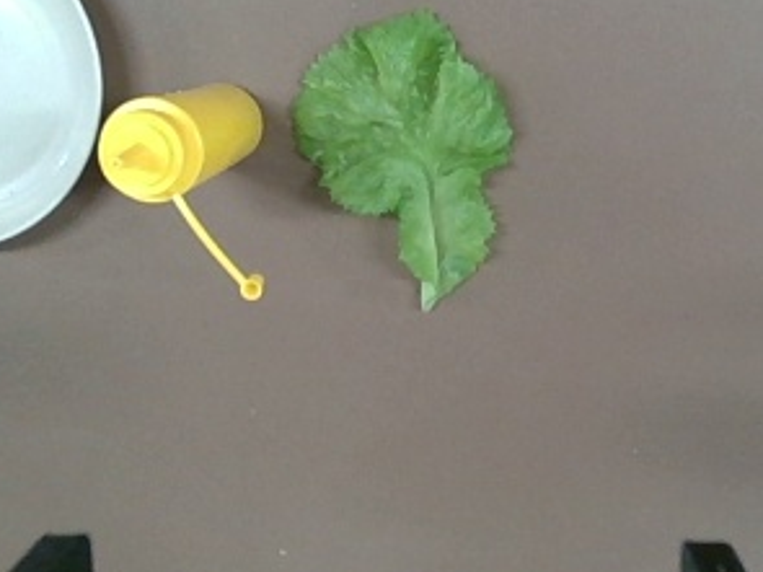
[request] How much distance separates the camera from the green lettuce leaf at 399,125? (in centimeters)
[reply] The distance from the camera to the green lettuce leaf at 399,125 is 56.9 centimeters.
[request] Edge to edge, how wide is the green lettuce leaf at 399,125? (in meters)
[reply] The green lettuce leaf at 399,125 is roughly 0.141 meters across.
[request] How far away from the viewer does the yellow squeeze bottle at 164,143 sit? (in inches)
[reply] From the viewpoint of this photo, the yellow squeeze bottle at 164,143 is 17.1 inches away.
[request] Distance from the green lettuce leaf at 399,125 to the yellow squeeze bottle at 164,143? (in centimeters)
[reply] The 3D distance between the yellow squeeze bottle at 164,143 and the green lettuce leaf at 399,125 comes to 16.6 centimeters.
